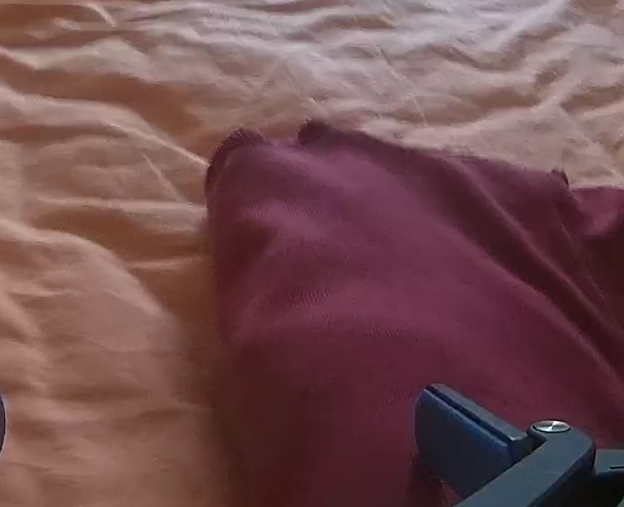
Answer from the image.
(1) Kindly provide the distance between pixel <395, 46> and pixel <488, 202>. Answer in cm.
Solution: ~26.1 centimeters
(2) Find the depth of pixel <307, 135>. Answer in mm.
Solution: ~289 millimeters
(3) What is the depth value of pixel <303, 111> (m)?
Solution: ~0.367 meters
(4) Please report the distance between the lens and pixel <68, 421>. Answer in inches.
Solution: ~7.4 inches
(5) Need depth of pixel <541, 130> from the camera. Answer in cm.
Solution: ~45.1 centimeters
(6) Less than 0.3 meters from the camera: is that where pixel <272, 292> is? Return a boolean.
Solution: true
